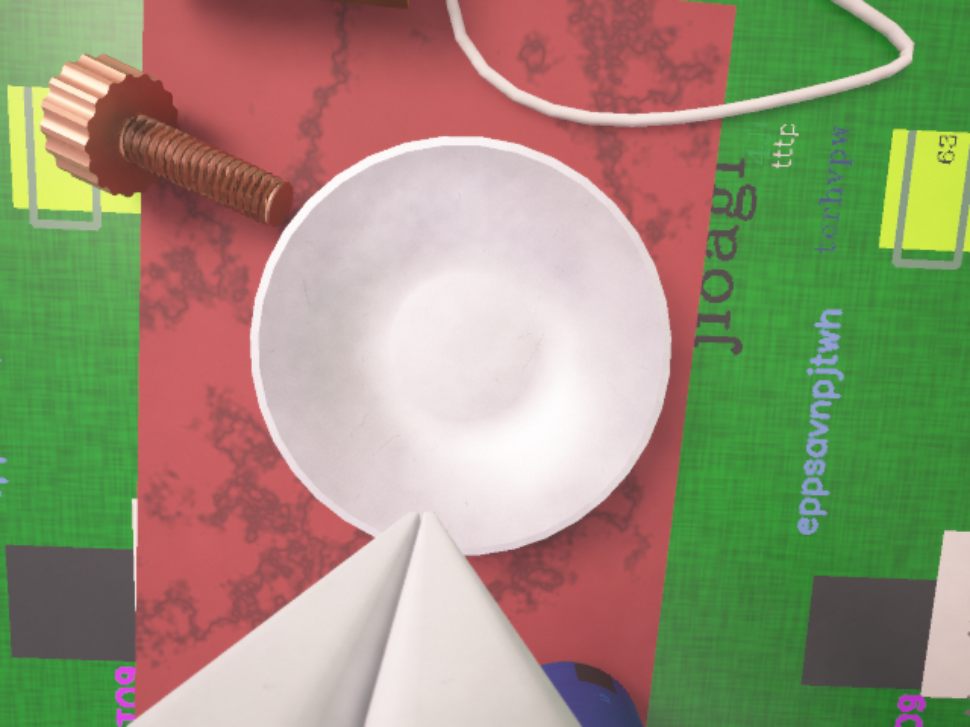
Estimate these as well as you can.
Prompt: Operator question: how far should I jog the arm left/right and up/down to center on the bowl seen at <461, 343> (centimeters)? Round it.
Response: Move the gripper 1 cm to the right and 3 cm up.

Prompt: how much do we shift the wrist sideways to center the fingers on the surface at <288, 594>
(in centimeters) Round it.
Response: My estimate is 8 cm to the left.

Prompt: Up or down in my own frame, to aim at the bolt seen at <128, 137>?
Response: Up in the wrist-cam view.

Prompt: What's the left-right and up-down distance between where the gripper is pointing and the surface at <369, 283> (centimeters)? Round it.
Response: 3 cm to the left and 6 cm up in the gripper's own frame.

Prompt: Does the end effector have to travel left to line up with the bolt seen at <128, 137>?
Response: Yes.

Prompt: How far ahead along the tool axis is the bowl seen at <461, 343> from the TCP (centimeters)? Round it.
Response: Looks like 12 cm.

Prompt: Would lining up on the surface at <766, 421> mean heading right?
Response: Yes.

